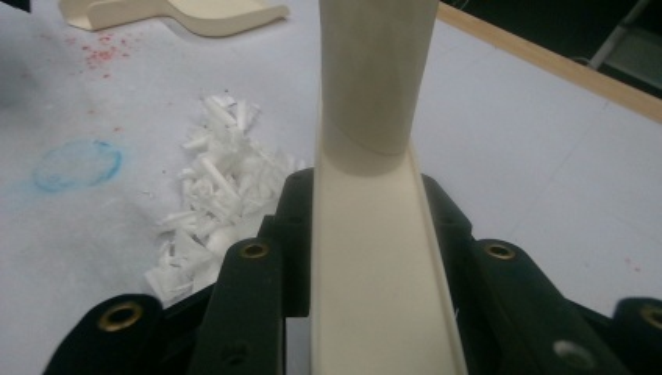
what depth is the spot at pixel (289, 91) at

That's 28.2 centimetres.

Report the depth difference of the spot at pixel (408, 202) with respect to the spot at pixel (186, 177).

Roughly -12.7 centimetres.

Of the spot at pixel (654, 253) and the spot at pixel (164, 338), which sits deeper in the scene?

That's the spot at pixel (654, 253).

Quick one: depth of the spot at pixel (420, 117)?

The depth is 27.7 centimetres.

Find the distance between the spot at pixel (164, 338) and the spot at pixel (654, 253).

approx 28.2 centimetres

